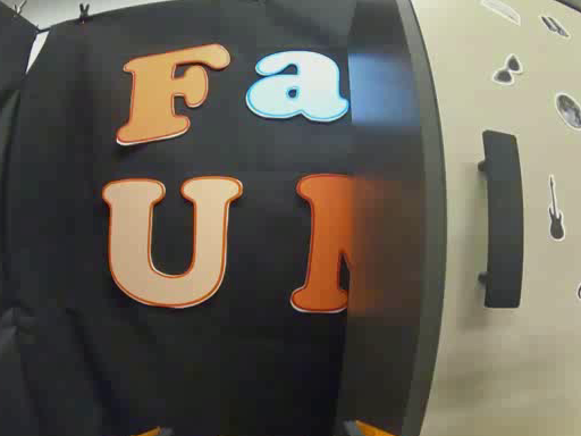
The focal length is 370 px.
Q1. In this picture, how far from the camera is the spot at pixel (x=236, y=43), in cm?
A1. 83.8

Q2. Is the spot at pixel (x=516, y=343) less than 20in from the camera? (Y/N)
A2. Y

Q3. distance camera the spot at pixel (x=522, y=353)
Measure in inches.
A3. 9.7

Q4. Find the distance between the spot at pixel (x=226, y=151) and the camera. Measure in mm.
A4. 769

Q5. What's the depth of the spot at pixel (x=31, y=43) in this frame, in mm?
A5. 782

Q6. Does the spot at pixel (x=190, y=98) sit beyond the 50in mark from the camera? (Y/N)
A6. N

